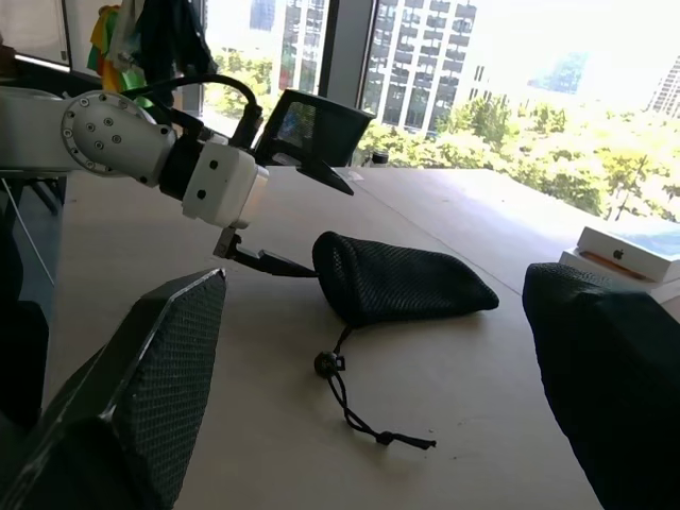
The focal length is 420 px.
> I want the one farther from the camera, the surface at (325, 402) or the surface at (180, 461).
The surface at (325, 402).
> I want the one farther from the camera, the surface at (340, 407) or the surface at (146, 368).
The surface at (340, 407).
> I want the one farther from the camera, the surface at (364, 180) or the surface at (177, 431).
The surface at (364, 180).
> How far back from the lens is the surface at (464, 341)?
354 millimetres.
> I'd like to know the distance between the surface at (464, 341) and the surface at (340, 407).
143 millimetres.
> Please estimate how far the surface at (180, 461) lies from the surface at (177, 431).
6 millimetres.
